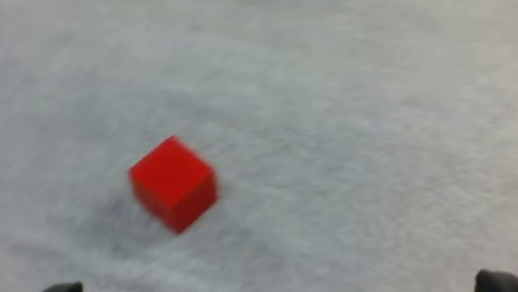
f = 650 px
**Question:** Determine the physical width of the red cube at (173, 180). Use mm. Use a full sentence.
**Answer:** The width of the red cube at (173, 180) is 52 mm.

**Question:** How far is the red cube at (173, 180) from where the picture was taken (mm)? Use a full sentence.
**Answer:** The red cube at (173, 180) lies at roughly 402 mm from the camera.

